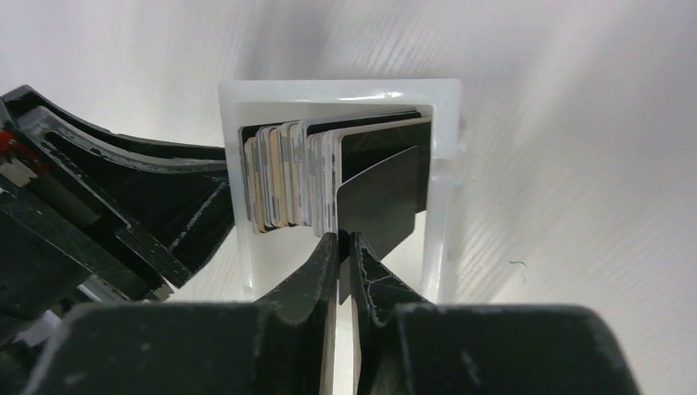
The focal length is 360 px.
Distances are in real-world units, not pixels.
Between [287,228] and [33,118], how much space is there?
116 mm

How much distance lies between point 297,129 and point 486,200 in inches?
5.01

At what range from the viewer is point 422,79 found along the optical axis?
0.21 m

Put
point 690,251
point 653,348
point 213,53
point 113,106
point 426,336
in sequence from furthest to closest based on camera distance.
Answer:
point 113,106 > point 213,53 > point 653,348 > point 690,251 > point 426,336

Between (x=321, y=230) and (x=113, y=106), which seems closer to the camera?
(x=321, y=230)

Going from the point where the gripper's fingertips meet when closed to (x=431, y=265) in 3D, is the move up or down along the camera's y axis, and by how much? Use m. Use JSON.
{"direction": "down", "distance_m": 0.030}

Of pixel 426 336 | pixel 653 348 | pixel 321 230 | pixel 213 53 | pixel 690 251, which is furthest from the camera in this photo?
pixel 213 53

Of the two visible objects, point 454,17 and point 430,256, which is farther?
point 430,256

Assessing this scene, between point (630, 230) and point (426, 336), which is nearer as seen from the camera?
point (426, 336)

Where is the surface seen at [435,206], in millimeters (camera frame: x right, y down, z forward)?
(57, 5, 228)

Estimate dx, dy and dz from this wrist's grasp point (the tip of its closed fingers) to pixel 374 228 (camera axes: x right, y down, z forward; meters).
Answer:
(0.016, -0.002, 0.032)

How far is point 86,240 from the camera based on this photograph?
0.14 m

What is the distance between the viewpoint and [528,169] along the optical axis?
0.676 feet

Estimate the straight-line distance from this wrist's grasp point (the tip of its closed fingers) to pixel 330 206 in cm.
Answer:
2.0

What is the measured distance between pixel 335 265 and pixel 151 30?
272 mm

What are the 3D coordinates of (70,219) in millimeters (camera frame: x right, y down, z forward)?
(-112, 8, 143)

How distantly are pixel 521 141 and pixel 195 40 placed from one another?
0.24 m

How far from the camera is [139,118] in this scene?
1.034 feet

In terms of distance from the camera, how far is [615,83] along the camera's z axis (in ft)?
0.58

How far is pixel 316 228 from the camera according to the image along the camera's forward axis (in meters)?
0.17

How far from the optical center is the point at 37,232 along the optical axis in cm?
13.3

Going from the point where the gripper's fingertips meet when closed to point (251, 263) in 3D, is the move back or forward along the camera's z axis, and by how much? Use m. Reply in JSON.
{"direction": "forward", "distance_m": 0.051}

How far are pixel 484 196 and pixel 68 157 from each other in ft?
0.69

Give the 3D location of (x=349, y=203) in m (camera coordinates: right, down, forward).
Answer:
(0.001, 0.002, 0.162)

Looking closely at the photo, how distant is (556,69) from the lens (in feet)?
0.61

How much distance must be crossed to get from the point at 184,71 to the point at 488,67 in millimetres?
225

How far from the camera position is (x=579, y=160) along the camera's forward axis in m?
0.19
